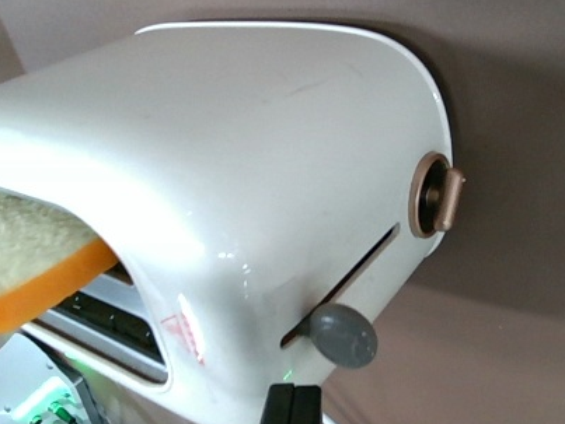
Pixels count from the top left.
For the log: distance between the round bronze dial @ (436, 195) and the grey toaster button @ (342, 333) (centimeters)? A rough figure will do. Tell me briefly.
About 10 cm.
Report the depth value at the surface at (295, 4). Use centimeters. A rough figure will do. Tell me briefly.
29 cm, roughly.
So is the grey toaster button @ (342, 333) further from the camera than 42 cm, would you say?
nope
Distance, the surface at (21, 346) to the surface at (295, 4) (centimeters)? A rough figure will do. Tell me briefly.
79 cm or so.
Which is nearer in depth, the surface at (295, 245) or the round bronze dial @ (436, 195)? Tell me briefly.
The surface at (295, 245), I think.
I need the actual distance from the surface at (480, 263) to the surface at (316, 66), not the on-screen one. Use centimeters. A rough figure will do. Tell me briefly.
Roughly 15 cm.
